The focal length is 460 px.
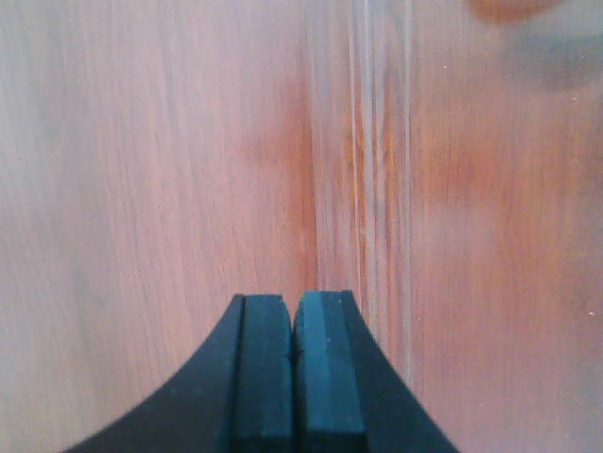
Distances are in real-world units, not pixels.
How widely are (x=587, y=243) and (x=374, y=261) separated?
0.358 feet

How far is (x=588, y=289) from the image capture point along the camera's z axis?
0.249 meters

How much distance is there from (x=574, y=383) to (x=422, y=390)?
8.5cm

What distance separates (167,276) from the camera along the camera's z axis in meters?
0.252

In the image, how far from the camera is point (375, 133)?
0.721 ft

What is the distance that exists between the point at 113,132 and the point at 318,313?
7.19 inches

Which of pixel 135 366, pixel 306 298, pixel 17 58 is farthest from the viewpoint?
pixel 135 366

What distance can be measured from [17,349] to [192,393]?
0.794 ft

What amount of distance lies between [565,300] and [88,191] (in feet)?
0.857

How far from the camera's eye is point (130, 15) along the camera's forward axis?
0.223 m

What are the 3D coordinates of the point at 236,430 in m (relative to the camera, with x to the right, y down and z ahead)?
(-0.008, 0.032, 0.067)

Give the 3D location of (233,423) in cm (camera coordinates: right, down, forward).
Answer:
(-0.8, 3.1, 6.8)

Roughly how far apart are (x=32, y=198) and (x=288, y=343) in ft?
0.693

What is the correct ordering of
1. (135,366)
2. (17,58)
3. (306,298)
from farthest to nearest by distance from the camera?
(135,366) > (17,58) > (306,298)

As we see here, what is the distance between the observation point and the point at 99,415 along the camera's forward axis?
0.891ft

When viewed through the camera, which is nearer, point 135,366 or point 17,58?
point 17,58

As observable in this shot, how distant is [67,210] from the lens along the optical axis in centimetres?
25.1

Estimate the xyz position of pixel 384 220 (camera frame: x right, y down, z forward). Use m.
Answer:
(0.048, 0.007, 0.239)

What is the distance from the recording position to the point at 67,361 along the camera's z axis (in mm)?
264

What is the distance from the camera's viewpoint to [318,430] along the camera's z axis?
2.60 inches

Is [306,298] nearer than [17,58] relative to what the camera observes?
Yes

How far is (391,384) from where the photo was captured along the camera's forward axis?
0.077 metres

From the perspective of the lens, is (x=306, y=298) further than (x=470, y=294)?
No
